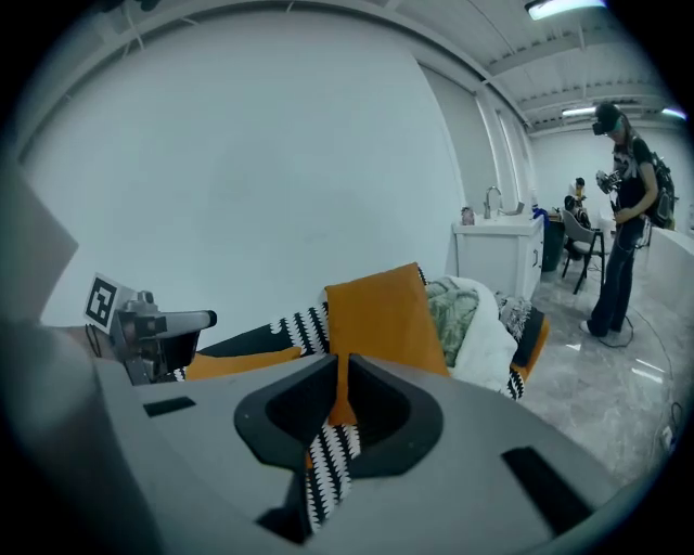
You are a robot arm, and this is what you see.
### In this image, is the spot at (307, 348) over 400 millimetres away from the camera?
Yes

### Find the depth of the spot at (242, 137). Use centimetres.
48

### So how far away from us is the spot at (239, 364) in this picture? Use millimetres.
445

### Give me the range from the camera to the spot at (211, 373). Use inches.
17

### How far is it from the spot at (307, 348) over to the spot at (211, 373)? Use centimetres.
38

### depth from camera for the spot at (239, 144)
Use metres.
0.48

